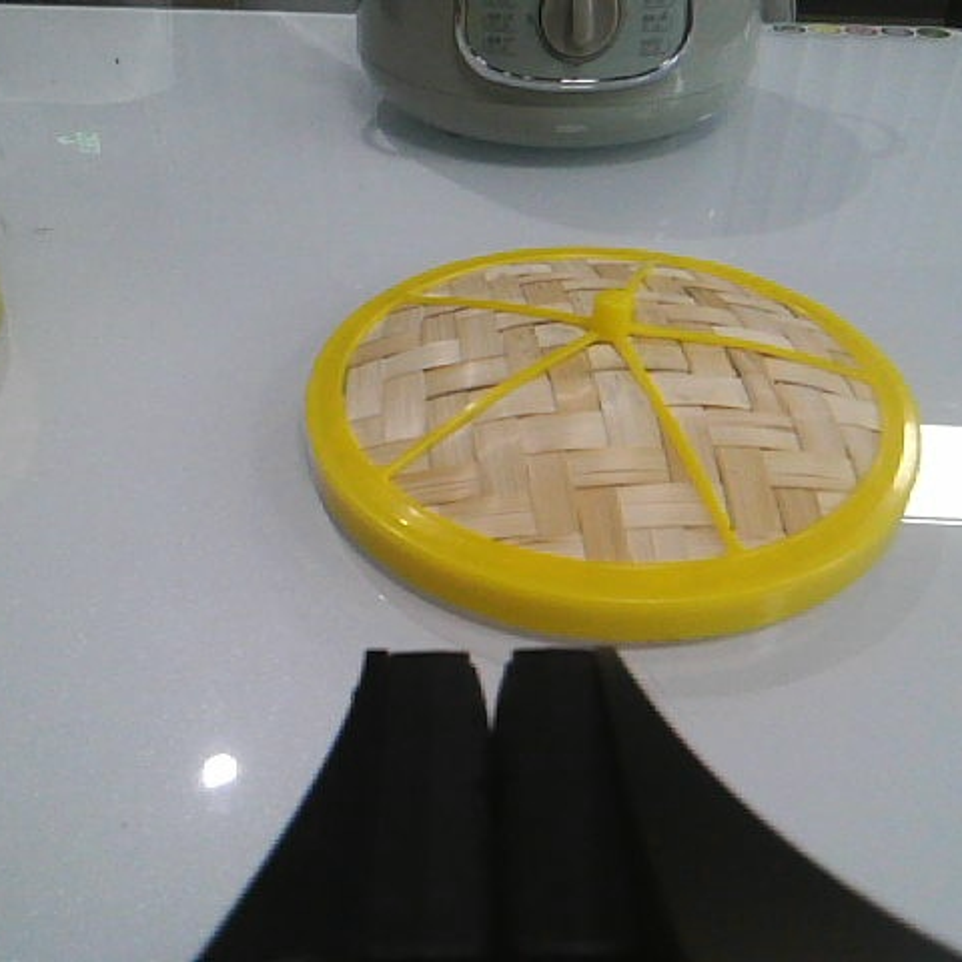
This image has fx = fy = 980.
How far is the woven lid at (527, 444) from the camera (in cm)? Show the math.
Physical size ≈ 20.6 cm
Endpoints: (313, 444), (914, 444)
Apparent size = 914 − 313 = 601 px
Depth = focal length × physical size / apparent size = 980 × 20.6 / 601 = 33.6 cm
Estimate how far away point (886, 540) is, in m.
0.31
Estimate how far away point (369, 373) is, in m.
0.36
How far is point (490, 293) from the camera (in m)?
0.40
